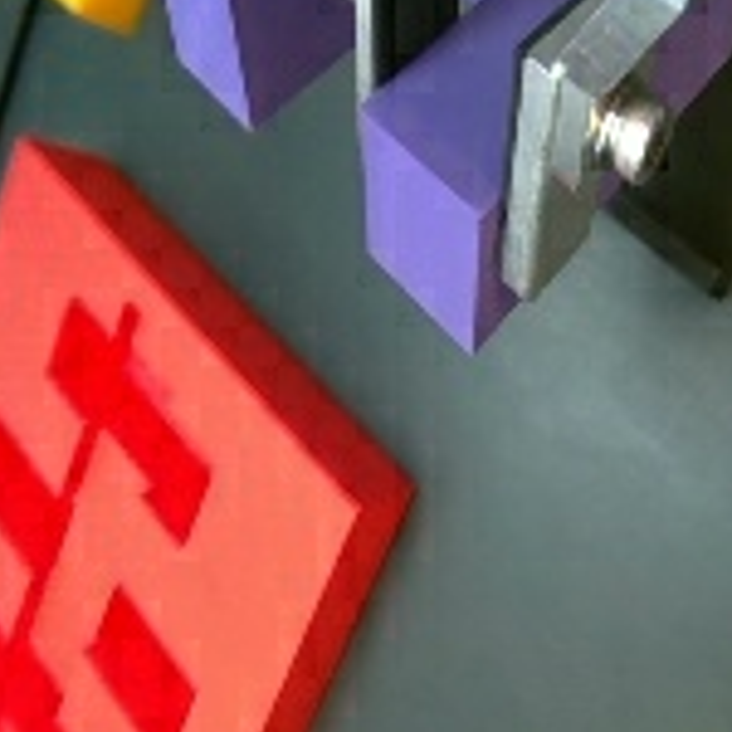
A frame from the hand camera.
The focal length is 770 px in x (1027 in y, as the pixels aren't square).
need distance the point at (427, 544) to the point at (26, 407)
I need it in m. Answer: 0.203 m
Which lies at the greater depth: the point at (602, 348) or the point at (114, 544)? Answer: The point at (114, 544)
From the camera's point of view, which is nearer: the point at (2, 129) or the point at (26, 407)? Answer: The point at (26, 407)
